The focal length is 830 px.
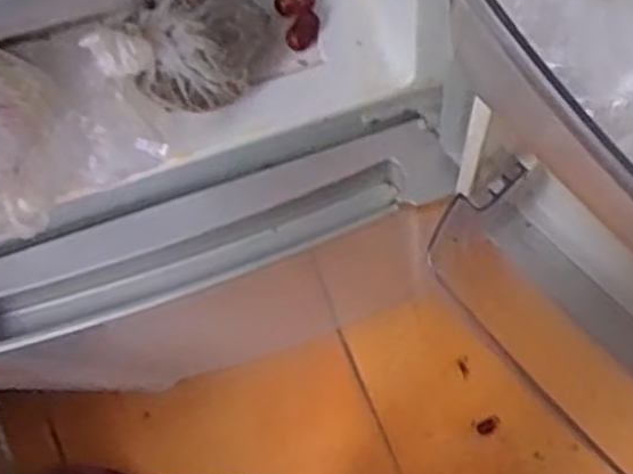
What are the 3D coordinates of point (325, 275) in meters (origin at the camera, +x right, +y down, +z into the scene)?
(0.017, 0.059, 1.308)

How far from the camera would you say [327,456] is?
1.330 metres

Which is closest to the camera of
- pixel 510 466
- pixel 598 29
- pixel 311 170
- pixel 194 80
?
pixel 598 29

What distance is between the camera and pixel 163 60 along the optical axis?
2.002ft

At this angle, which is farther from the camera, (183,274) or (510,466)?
(510,466)

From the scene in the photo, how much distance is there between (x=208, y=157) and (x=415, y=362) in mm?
743

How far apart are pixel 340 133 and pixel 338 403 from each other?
0.743 metres

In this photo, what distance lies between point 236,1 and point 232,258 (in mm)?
225

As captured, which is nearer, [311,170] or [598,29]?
[598,29]

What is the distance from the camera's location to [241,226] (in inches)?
28.10

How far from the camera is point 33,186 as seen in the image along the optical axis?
0.620m

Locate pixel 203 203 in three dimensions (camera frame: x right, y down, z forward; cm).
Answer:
(-8.9, -2.8, 69.2)

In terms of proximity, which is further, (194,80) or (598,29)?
(194,80)

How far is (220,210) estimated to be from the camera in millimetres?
697

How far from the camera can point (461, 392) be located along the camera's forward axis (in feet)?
4.271

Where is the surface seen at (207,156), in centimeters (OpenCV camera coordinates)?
(-8.3, -6.3, 66.2)

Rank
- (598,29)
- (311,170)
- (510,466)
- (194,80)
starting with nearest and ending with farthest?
(598,29) < (194,80) < (311,170) < (510,466)

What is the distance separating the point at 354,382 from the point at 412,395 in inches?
3.71

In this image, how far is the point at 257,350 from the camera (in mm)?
1335

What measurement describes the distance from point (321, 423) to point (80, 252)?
72.7 centimetres

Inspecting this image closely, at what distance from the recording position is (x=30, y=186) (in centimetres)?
61.9

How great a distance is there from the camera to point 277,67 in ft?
2.168

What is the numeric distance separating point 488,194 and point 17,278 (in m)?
0.396
